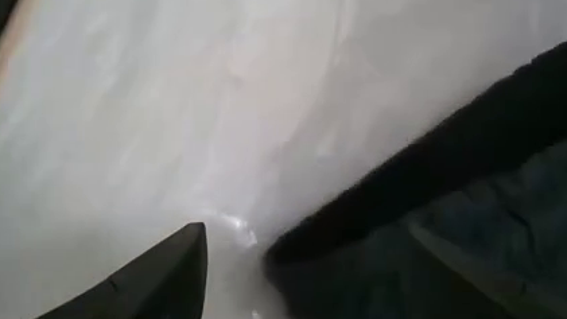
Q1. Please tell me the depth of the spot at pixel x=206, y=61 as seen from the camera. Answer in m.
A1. It's about 0.178 m away.

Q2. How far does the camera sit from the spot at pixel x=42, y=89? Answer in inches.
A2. Depth: 5.9 in.

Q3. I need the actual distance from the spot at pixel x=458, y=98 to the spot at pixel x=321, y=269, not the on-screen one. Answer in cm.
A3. They're about 11.8 cm apart.

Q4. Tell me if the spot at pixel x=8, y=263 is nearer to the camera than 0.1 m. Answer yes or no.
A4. No

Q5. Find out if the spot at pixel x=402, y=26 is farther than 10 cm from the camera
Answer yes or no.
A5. Yes

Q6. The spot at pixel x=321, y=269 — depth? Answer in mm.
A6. The camera is 173 mm from the spot at pixel x=321, y=269.

